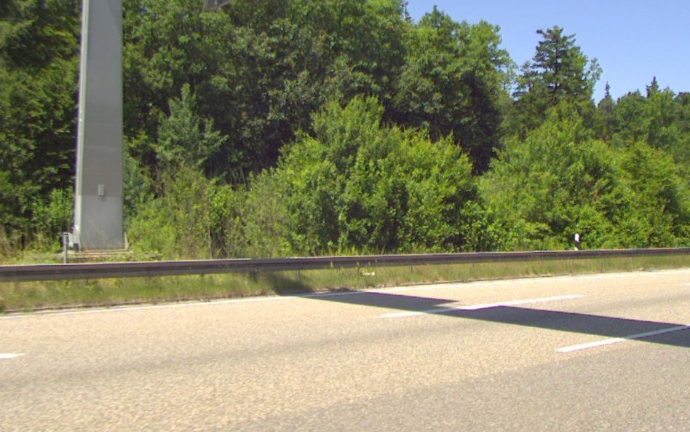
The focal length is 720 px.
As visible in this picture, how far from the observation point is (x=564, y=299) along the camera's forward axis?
14836mm

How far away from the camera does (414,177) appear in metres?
27.3

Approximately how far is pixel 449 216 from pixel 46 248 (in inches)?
611

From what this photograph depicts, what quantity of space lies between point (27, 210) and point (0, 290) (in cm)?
2778

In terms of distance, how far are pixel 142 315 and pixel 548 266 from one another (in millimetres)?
15255

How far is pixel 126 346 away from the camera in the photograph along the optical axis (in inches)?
353

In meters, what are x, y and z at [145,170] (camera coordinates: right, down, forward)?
(-11.06, -2.44, 40.06)

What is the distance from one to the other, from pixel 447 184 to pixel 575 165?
8.44m

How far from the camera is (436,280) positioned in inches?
783

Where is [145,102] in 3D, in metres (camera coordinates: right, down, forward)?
(-13.65, -7.47, 49.56)

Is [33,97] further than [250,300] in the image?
Yes

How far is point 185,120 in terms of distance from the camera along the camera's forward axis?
42.3 meters

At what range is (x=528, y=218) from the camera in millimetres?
31894

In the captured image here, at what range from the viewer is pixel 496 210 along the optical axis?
2787cm

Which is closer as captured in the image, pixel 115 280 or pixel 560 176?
pixel 115 280

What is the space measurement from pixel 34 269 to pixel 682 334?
36.3 ft

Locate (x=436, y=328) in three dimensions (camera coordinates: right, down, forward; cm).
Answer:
(134, 159, 1058)

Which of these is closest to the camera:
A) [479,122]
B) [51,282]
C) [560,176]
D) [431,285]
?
[51,282]

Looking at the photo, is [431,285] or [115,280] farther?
[431,285]

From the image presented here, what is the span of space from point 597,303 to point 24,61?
39675mm

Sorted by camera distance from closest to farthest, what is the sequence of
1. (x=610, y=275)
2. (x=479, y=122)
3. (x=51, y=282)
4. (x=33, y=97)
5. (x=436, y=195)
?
(x=51, y=282) < (x=610, y=275) < (x=436, y=195) < (x=33, y=97) < (x=479, y=122)

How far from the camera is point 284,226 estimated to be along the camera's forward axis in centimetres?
2541

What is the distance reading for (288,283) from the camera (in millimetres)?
16993
